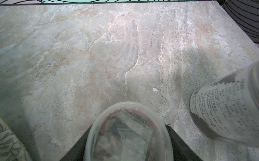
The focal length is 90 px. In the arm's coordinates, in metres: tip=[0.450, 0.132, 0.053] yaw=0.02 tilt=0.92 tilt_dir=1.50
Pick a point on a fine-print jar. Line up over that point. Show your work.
Fine-print jar: at (224, 106)
Spot straight below the gripper: (128, 129)
Error right in the image ≈ 0.107 m
Error up in the image ≈ 0.025 m
Image right, in the arm's axes = (cos(yaw), sin(yaw)) = (cos(0.02), sin(0.02)) = (1.000, 0.020)
Image up, in the arm's axes = (-sin(yaw), cos(yaw)) = (-0.020, 1.000)
Move = error right * image right + error up * image up = 0.107 * (1.000, 0.020) + 0.025 * (-0.020, 1.000) = (0.106, 0.027) m
Goal = tip + move = (0.450, 0.132) + (0.106, 0.027) = (0.556, 0.159) m
Length of the move = sqrt(0.106^2 + 0.027^2) = 0.109 m
Lined up to begin with (within 0.02 m)? 0.109 >= 0.02, so no
